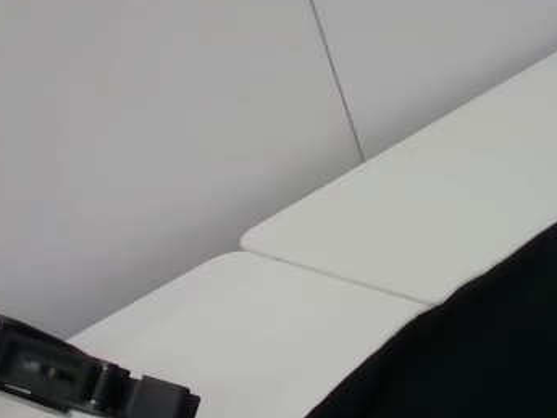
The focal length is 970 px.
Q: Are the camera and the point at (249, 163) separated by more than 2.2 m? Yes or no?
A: No.
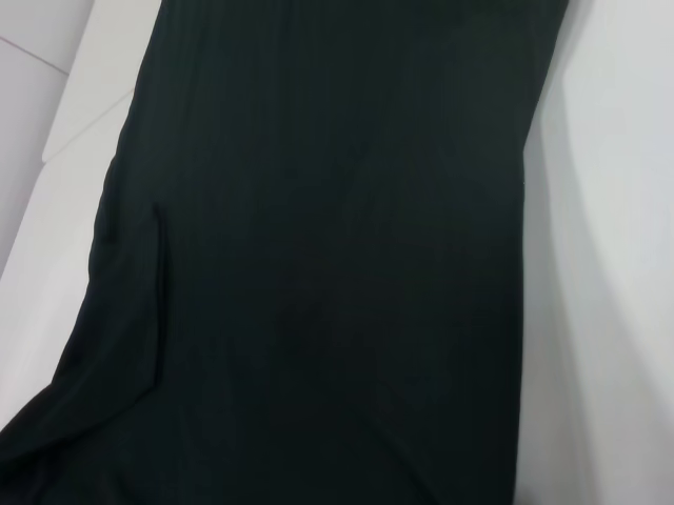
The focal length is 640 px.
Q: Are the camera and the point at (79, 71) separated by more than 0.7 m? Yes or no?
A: Yes.
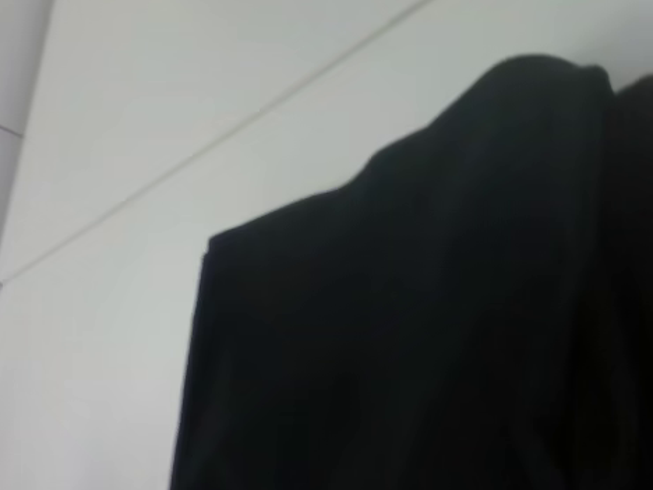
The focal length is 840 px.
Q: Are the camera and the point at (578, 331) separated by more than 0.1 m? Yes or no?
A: Yes.
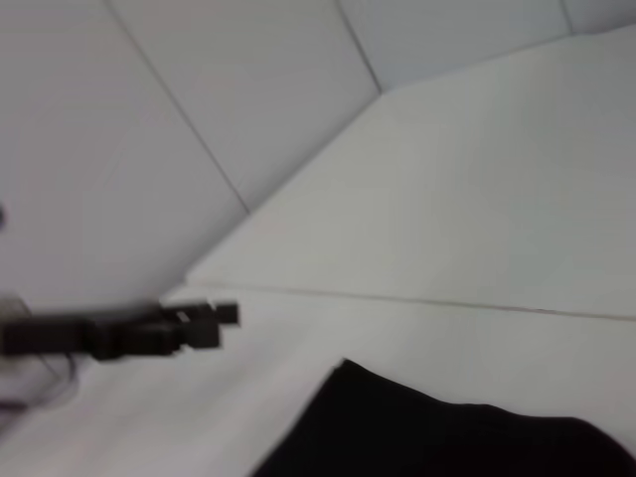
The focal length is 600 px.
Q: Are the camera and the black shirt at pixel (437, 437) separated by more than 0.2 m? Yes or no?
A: Yes.
